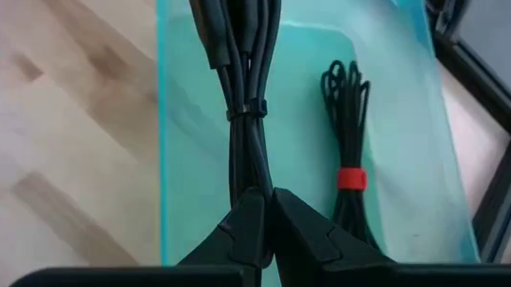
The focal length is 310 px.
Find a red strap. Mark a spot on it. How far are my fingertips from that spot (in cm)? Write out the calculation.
Where the fingertips would meet: pixel (274, 204), depth: about 10.9 cm
Red strap: pixel (352, 175), depth: about 22.5 cm
Ahead = object depth - fingertip depth = 22.5 - 10.9 = 11.6 cm
Right of the fingertips: about 6.8 cm
Down from the fingertips: about -0.1 cm
Distance = sqrt(ahead^2 + right^2 + down^2) = sqrt(11.6^2 + 6.8^2 + (-0.1)^2) = 13.4 cm
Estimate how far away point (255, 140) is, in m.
0.104
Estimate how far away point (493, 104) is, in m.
0.308
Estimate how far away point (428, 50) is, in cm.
30.4
